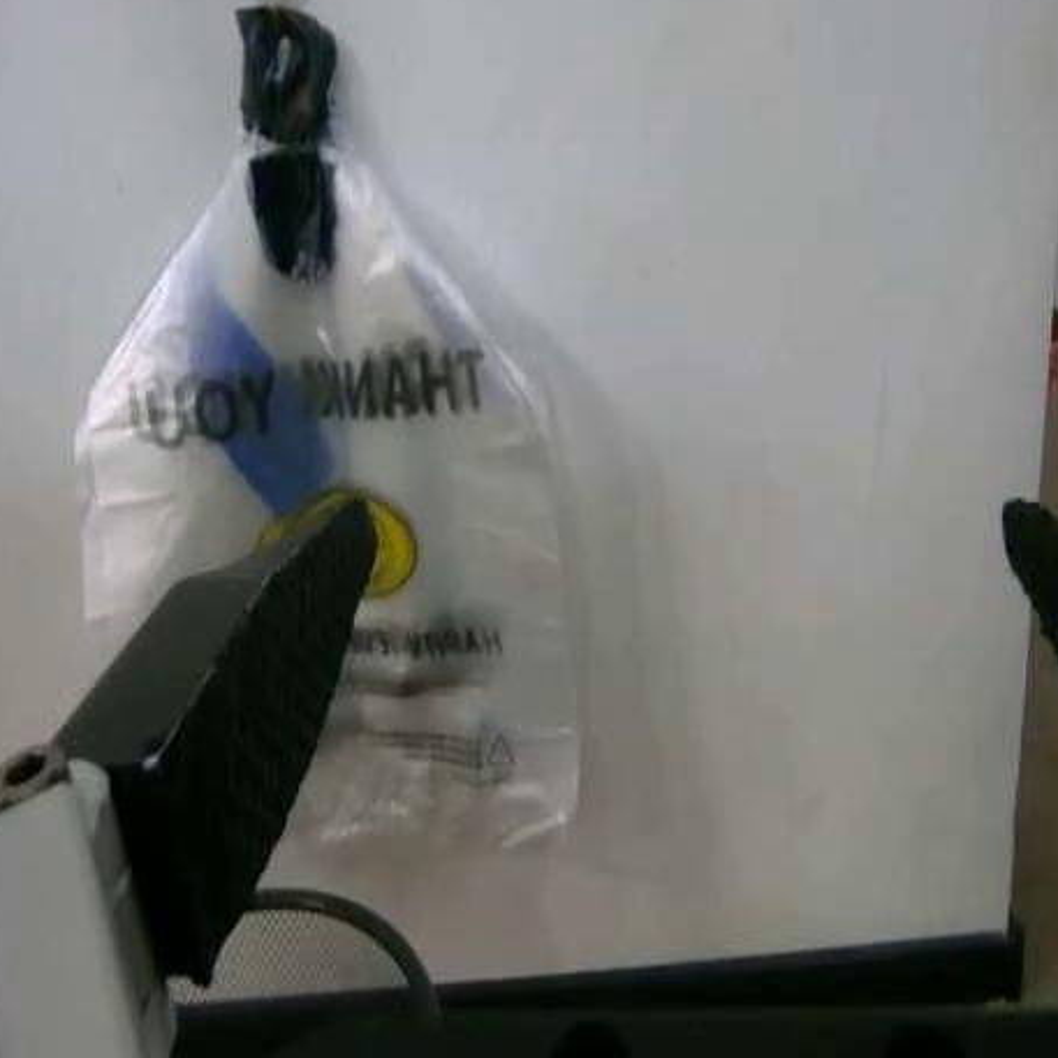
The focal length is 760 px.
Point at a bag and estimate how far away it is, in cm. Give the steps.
Location: (302, 364)
Opposite edges: (76, 441), (550, 417)
Size in pixels = sqrt((550 - 76)^2 + (441 - 417)^2) = 475 px
True size: about 30.0 cm
Distance = focal length * true size / size in pixels = 760 * 30.0 / 475 = 48.0 cm
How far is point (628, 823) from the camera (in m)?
0.592
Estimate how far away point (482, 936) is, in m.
0.613
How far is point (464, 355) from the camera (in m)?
0.480
